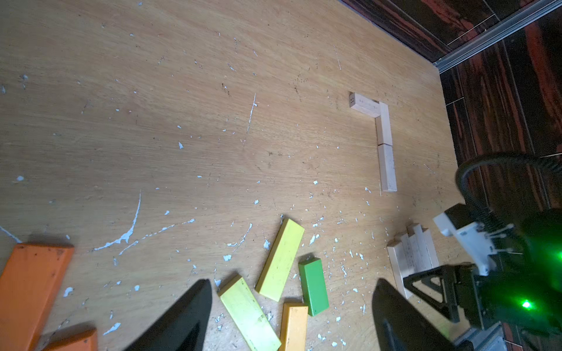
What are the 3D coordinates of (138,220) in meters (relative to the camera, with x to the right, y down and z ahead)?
(-0.146, 0.040, 0.193)

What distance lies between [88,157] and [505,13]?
950 mm

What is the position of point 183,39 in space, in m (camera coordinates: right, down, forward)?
(-0.130, -0.162, 0.246)

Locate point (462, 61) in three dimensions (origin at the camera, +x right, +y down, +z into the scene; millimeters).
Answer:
(589, -366, 659)

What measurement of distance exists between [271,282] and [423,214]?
0.404 meters

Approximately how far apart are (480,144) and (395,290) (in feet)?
2.535

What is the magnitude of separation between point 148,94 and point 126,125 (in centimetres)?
4.0

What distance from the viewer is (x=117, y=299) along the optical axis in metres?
0.175

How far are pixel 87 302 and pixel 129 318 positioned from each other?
3.5cm

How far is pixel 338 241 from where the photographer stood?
31.5cm

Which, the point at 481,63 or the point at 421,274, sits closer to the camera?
the point at 421,274

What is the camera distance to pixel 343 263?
31.2 centimetres

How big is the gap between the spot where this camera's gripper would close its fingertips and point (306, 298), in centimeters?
19.4

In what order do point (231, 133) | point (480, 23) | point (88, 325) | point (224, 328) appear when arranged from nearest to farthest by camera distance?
point (88, 325) → point (224, 328) → point (231, 133) → point (480, 23)

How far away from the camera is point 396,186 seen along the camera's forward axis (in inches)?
15.70

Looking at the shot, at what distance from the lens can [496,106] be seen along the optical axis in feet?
1.926

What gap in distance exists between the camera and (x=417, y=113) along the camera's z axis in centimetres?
53.8

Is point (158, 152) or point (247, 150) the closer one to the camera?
point (158, 152)

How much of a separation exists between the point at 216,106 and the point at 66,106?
0.444 feet

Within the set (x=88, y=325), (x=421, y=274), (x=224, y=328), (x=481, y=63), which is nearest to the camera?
(x=88, y=325)

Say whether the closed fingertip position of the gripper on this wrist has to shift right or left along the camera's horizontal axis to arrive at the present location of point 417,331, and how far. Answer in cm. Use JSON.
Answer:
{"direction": "right", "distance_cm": 4.2}

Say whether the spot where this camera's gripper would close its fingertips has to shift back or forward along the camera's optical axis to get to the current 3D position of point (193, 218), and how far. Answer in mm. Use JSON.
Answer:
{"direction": "forward", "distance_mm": 122}

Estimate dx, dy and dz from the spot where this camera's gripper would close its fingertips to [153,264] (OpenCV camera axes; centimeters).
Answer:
(-13.1, 3.0, 9.7)

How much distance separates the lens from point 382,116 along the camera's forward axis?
42.1cm

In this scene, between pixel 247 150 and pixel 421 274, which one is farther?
pixel 421 274

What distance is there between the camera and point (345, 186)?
346 millimetres

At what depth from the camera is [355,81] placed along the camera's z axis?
41.9 cm
